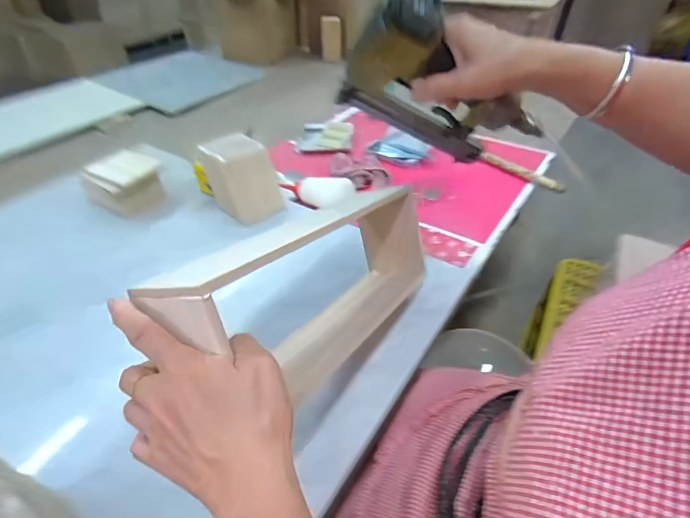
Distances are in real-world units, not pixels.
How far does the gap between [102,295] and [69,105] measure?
92.1cm

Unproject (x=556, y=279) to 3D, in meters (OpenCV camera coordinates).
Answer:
(0.616, 0.060, 1.134)

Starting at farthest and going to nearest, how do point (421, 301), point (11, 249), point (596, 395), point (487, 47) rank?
point (11, 249), point (421, 301), point (487, 47), point (596, 395)

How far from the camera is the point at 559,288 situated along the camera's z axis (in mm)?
1104

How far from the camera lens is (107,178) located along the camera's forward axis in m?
0.69

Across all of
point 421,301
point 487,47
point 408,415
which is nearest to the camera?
point 487,47

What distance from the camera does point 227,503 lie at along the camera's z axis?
207 mm

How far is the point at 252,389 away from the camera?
0.776 feet

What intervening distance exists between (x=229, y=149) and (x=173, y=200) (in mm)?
156

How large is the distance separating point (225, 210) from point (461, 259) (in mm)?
424

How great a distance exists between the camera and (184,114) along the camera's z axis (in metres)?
1.12

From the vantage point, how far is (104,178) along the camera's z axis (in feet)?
2.26

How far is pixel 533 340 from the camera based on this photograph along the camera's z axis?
3.387 feet

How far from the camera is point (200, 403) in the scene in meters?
0.23

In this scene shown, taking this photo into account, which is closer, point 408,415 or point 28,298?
point 408,415

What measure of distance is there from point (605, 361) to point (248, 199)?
0.59 m

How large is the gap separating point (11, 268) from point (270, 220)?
0.39m

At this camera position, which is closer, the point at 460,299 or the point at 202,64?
the point at 460,299

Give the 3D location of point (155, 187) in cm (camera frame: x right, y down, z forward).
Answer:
(-33.3, -12.5, 70.0)

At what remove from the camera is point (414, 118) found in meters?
0.50

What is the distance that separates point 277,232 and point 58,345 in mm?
357

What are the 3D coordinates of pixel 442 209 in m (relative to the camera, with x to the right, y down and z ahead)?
(0.192, -0.096, 0.777)

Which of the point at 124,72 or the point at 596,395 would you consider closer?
the point at 596,395
